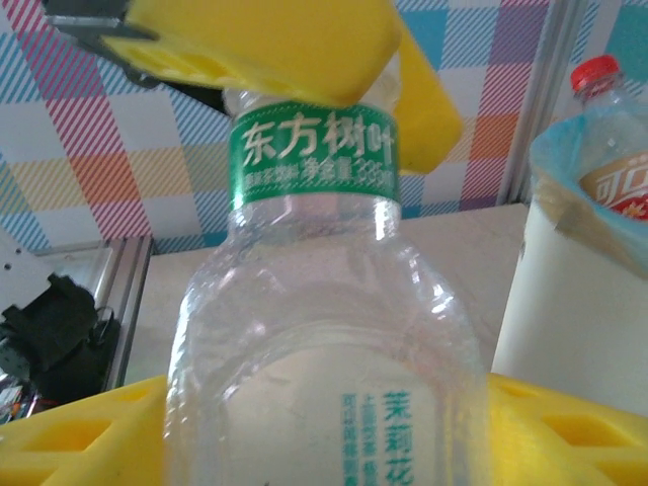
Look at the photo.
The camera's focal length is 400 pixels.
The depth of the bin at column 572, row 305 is 21.7 cm.
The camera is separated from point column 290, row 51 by 6.2 cm.
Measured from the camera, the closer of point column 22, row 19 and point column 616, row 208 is point column 616, row 208.
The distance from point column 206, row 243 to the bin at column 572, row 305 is 65.3 cm.
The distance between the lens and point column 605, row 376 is 20.9 cm.
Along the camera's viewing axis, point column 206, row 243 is 76.3 cm out.
